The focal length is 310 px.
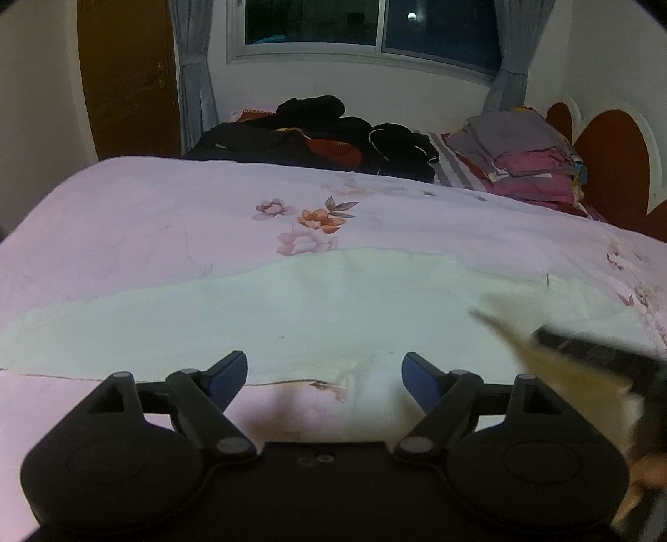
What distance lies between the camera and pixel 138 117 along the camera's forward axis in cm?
158.5

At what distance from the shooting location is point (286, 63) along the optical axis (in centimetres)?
144.3

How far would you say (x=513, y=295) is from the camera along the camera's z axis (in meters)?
0.31

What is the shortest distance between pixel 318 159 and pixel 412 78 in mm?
1037

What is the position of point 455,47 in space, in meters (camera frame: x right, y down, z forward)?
(0.779, -1.394, 1.318)

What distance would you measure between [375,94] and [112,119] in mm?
1800

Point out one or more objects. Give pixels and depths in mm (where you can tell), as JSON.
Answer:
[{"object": "pink floral bedspread", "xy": [166, 217], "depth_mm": 371}, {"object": "white knit sweater", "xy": [292, 308], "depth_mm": 283}, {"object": "red headboard", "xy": [617, 175]}, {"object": "lifted sleeve", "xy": [554, 367], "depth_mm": 237}]

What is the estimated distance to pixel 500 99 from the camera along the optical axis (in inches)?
54.81

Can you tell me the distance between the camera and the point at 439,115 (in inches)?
62.65

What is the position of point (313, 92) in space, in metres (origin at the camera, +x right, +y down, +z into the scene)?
(-0.067, -1.103, 1.559)

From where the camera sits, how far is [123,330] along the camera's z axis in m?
0.25

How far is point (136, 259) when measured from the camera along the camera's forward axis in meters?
0.31

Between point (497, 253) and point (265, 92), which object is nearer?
point (497, 253)

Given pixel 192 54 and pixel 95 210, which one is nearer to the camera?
pixel 95 210

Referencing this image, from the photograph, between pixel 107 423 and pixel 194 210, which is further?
pixel 194 210

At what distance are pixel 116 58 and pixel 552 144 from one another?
101.42 inches

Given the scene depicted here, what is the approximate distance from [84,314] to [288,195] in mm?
303

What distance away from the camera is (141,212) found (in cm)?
37.6
